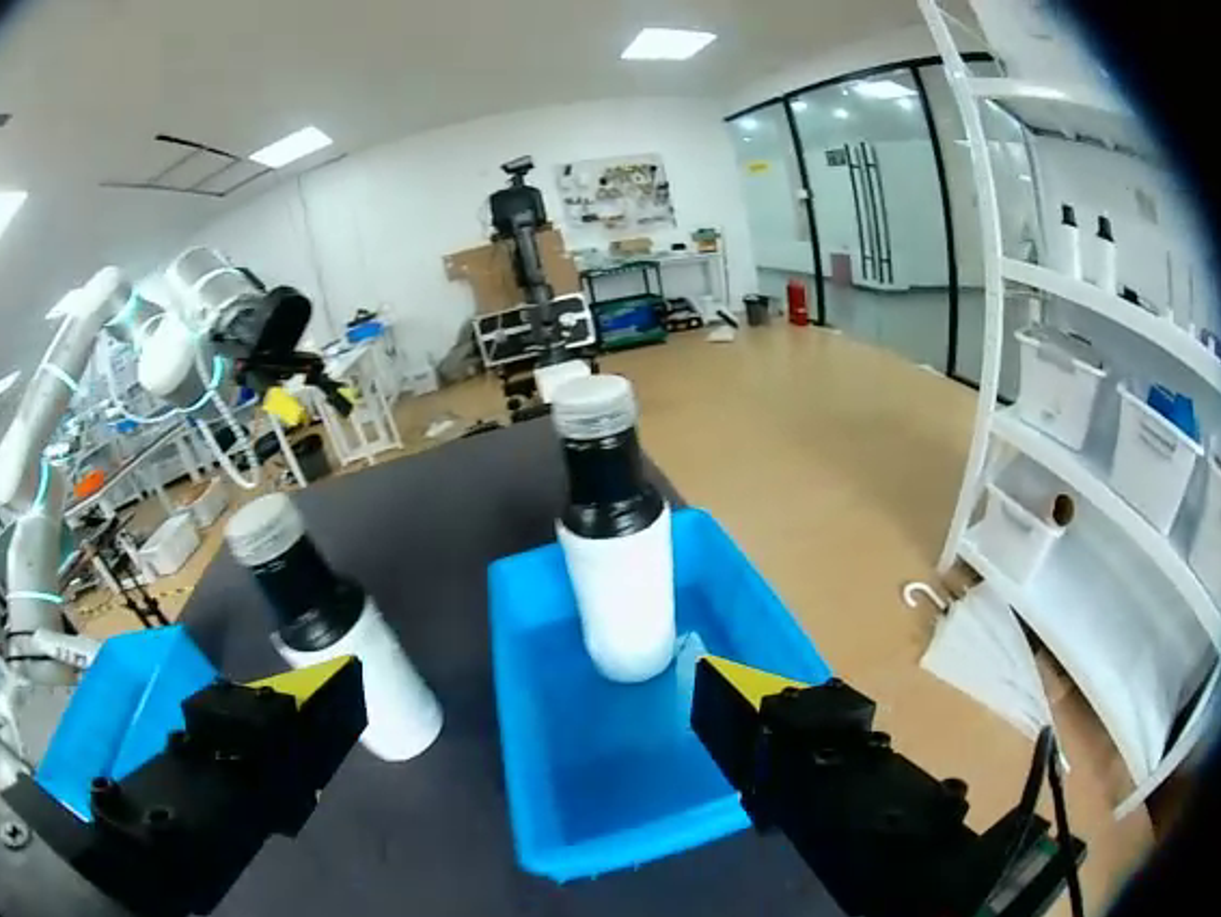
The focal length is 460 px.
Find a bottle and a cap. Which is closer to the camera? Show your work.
Bottle: pixel (613, 523), depth ≈ 23.2 cm
Cap: pixel (590, 408), depth ≈ 21.0 cm
Depths: 21.0 < 23.2
Answer: cap
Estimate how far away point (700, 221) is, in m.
3.787
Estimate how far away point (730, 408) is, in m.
2.395
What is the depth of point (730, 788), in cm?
21.0
